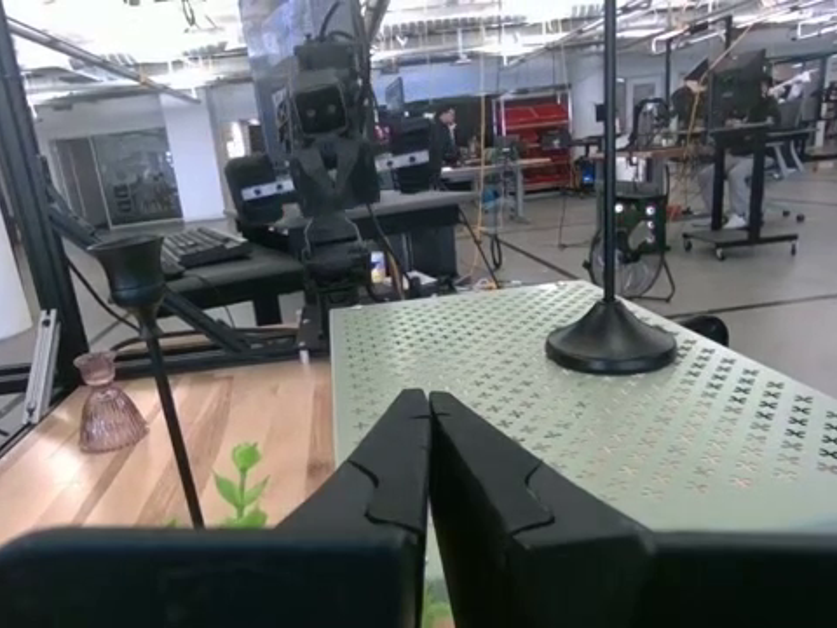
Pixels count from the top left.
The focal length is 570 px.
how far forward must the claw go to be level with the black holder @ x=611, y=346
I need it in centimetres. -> 17.7
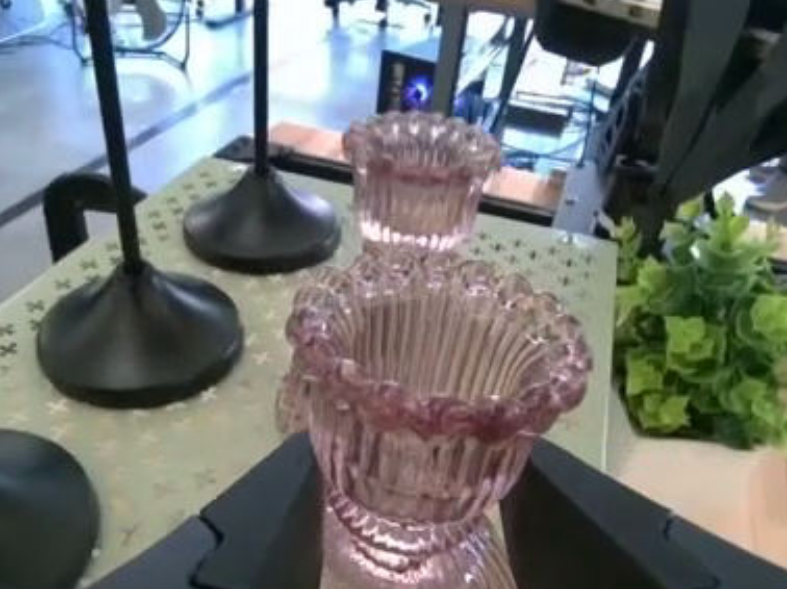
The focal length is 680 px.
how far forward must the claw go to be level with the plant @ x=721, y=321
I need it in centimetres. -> 18.1
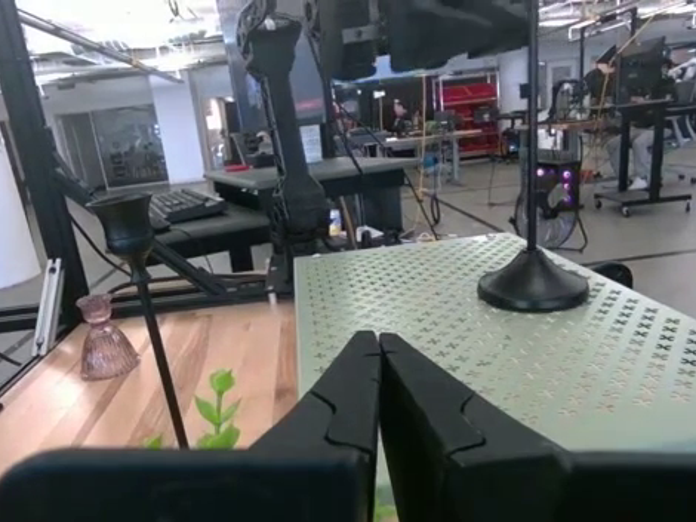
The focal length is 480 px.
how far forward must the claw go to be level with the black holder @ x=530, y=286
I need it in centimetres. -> 17.8
